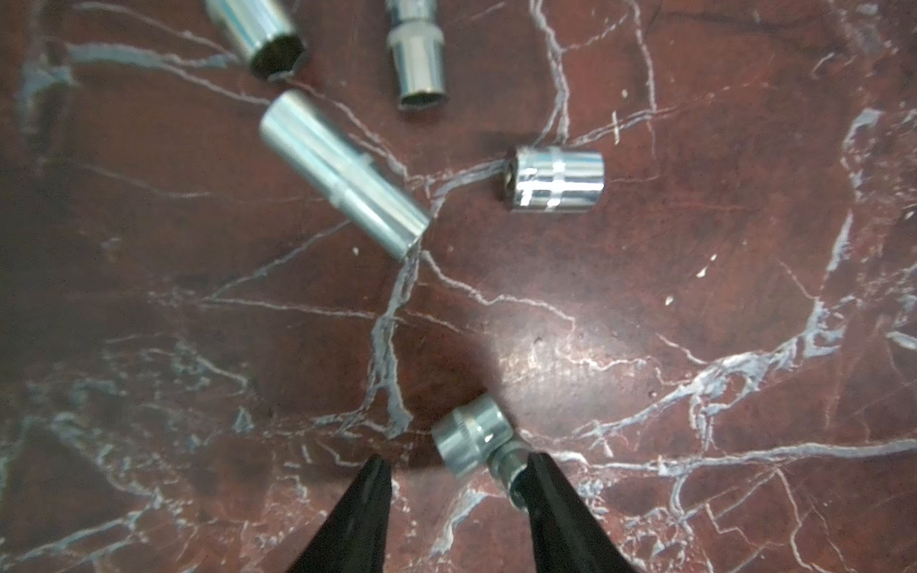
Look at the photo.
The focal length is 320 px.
Q1. Depth to the silver socket at pixel (301,134), please.
A1. That's 8.2 cm.

Q2. Would the silver socket at pixel (301,134) go between two walls 3.3 cm apart? Answer yes or no.
A2. yes

Q3. Does the smaller socket at pixel (475,428) measure less than 5 cm from side to side? Answer yes or no.
A3. yes

